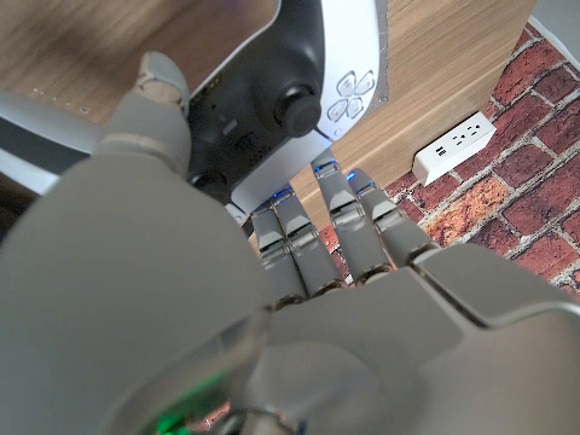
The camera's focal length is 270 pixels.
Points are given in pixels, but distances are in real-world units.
Prompt: What is the direct line distance between the spot at pixel (244, 102) and the spot at pixel (307, 65)? Tell me briefly.
Response: Somewhere around 2.7 cm.

Prompt: Need the farther of the spot at pixel (446, 167) and the spot at pixel (4, 227) from the camera. Answer in a sentence.
Response: That would be the spot at pixel (446, 167).

Prompt: Judging by depth only, is the spot at pixel (543, 196) nearer to the viewer than the spot at pixel (210, 125)?
Response: no

Prompt: Tell me the distance from the viewpoint to the spot at pixel (244, 102). Answer in a sentence.
Response: I'd say 10.5 cm.

Prompt: Check whether the spot at pixel (307, 65) lies at a greater depth than the spot at pixel (355, 155).
Response: no

Prompt: If you measured straight from the spot at pixel (446, 167) to the spot at pixel (355, 155) with a ruler, what would you get? Answer in a sentence.
Response: I get 22.2 cm.

Prompt: The spot at pixel (543, 196) from the spot at pixel (210, 125), distance? Answer in a sentence.
Response: They're about 60.4 cm apart.

